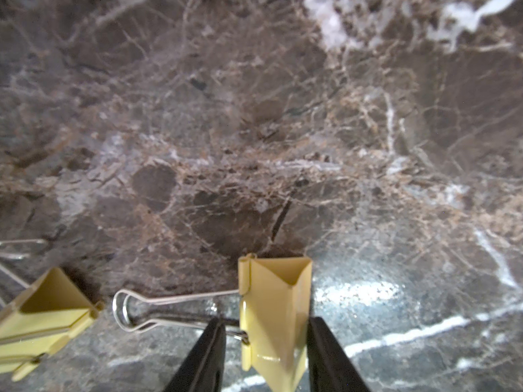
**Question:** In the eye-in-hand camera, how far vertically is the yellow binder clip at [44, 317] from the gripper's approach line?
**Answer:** up 1.5 cm

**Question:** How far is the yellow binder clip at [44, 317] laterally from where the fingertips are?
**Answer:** left 8.1 cm

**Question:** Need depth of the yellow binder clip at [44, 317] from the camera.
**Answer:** 8.2 cm

